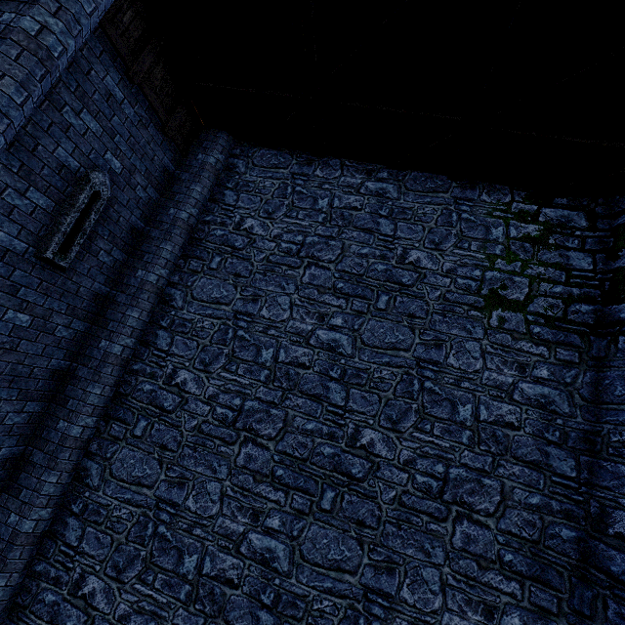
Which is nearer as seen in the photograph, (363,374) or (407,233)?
(363,374)

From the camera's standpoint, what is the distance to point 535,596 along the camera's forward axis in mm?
4309

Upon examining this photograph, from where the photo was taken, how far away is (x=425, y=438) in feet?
16.6

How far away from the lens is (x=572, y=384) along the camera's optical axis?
504cm

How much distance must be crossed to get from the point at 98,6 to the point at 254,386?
18.6ft

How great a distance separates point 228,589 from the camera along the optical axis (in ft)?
15.5

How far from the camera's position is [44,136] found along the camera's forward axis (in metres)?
4.42

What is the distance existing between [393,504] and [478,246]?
4815 millimetres

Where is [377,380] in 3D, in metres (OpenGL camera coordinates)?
(1.13, -1.18, -5.44)

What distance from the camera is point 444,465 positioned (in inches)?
194

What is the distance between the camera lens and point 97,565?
500 centimetres

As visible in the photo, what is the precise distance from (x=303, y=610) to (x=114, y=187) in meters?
7.53

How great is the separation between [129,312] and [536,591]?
7844mm

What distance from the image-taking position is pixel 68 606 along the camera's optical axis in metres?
4.86

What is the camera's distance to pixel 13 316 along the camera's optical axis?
4.64 metres

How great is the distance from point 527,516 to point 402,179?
6343 millimetres

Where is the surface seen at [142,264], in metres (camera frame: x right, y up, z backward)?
(-3.44, 0.98, -6.32)

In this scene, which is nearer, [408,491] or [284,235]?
[408,491]

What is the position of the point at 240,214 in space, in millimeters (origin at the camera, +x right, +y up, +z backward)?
(-1576, 2154, -6859)

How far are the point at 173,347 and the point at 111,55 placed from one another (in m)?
4.94
